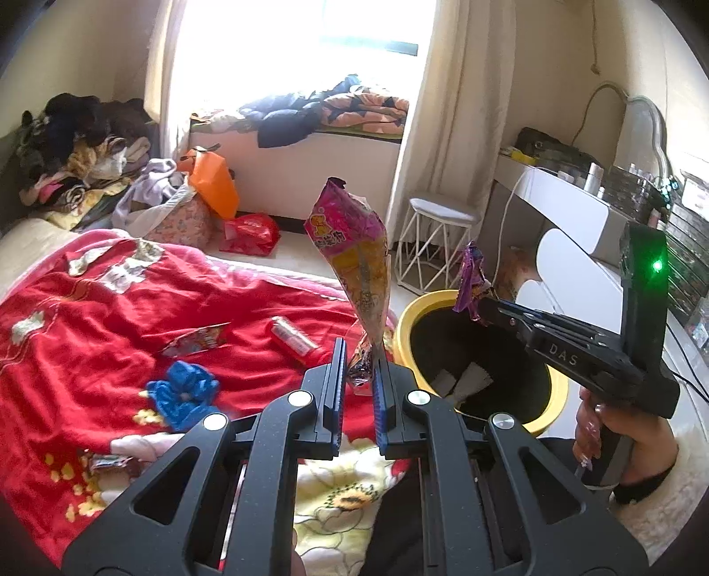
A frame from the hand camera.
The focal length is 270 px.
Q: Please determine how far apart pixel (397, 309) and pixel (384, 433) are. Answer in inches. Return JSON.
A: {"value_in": 45.8}
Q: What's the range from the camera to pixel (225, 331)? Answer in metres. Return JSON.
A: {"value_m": 0.292}
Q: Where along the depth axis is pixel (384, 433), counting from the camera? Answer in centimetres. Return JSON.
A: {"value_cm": 6.7}
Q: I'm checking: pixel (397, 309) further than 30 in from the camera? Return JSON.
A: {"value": true}
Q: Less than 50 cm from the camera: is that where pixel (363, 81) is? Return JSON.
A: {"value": false}
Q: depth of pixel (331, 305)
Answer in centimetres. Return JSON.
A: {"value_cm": 38.1}
